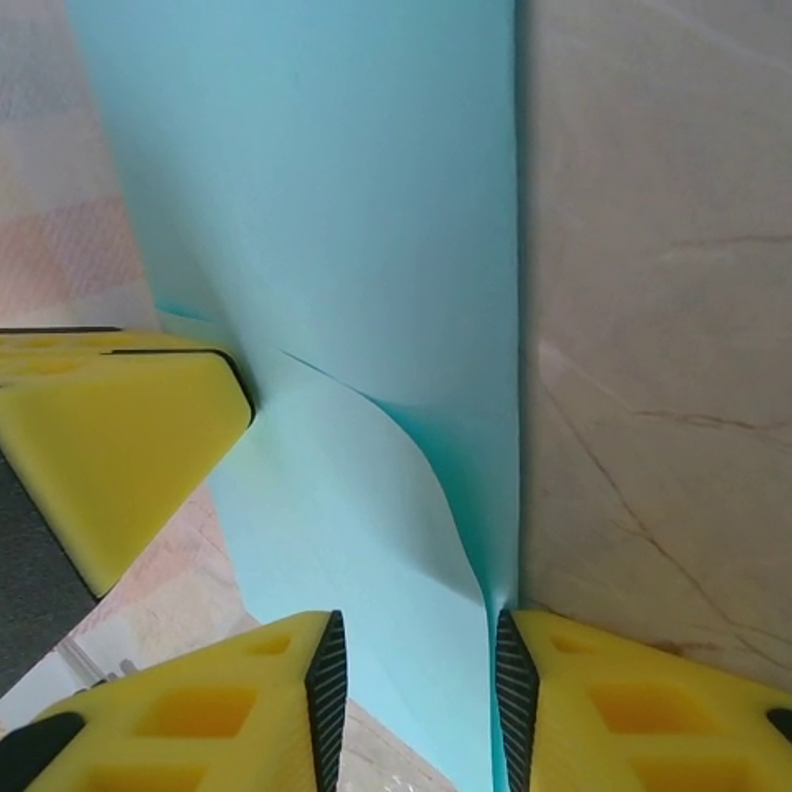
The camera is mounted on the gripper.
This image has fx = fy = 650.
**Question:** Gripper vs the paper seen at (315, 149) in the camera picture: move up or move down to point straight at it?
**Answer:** up

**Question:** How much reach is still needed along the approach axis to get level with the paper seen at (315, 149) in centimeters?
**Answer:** 2.1 centimeters

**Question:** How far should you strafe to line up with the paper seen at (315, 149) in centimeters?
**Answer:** 1.4 centimeters left

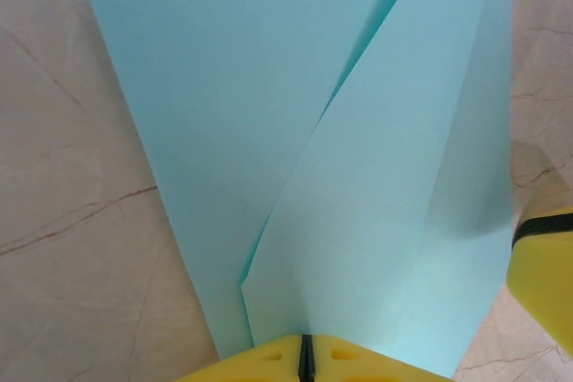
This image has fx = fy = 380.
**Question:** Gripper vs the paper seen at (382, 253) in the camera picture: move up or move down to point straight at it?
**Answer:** up

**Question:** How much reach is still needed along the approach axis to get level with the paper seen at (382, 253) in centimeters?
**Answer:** 1.3 centimeters

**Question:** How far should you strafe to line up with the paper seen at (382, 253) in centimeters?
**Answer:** 1.9 centimeters right

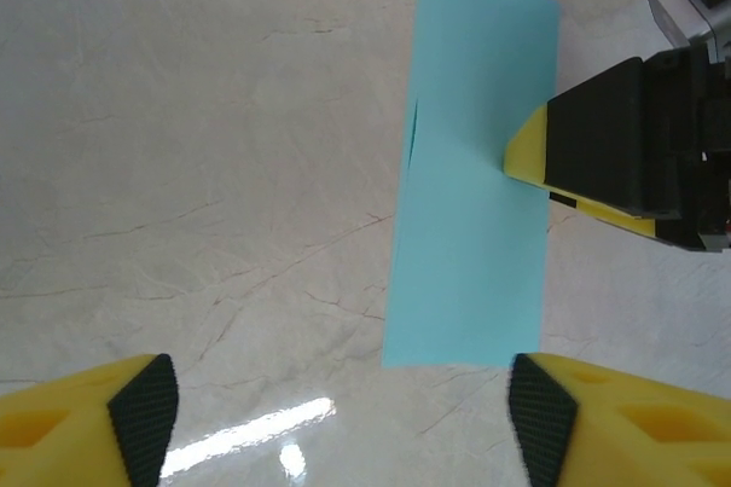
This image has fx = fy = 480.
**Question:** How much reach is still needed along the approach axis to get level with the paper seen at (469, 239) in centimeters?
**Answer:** 13.4 centimeters

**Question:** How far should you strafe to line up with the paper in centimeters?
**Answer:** 6.5 centimeters right

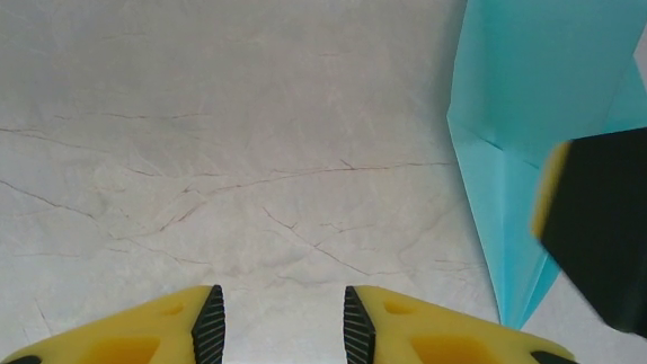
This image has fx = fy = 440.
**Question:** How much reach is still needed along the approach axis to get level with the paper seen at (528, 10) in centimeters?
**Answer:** 15.9 centimeters

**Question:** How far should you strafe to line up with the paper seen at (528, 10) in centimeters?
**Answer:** 12.4 centimeters right

